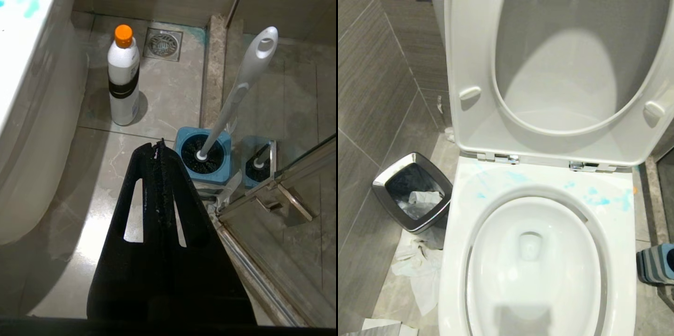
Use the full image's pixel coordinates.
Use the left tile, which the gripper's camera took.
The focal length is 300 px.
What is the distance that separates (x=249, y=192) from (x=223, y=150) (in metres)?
0.143

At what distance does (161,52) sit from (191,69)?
0.099 metres

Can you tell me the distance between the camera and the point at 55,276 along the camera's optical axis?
24.09 inches

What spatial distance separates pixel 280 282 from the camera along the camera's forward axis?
0.620 meters

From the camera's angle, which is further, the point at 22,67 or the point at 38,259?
the point at 38,259

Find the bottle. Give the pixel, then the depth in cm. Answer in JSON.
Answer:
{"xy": [124, 74], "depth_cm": 56.3}

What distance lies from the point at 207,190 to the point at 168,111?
264 millimetres

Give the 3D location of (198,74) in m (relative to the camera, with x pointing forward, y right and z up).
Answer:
(0.834, 0.081, 0.255)

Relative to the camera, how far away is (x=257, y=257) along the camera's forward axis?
2.112 ft

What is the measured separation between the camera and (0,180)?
0.332 m

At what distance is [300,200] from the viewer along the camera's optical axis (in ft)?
1.248

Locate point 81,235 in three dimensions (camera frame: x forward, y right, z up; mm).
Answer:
(646, -192, -150)

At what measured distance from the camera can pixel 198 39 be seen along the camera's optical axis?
877mm

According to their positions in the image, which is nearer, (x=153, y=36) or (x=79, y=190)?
(x=79, y=190)

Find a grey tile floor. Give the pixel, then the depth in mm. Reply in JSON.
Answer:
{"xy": [105, 154], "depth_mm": 711}

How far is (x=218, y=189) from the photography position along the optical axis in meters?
0.603

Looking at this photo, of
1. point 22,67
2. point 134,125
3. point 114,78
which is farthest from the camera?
point 134,125

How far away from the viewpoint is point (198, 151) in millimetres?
583

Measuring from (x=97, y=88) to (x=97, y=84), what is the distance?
12 millimetres
